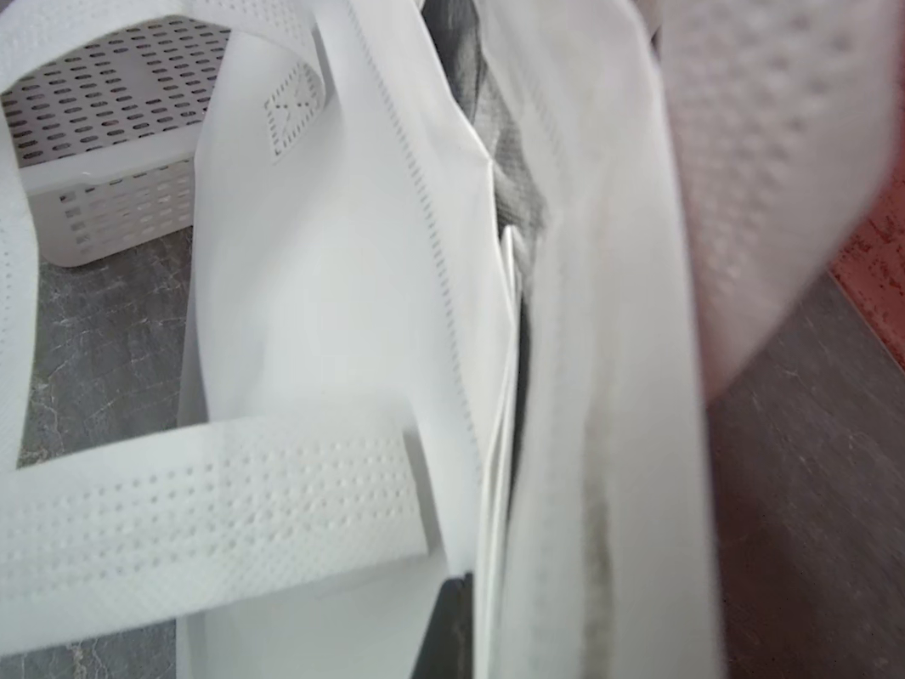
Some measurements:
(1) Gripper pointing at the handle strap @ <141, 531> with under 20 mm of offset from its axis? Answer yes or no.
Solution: No
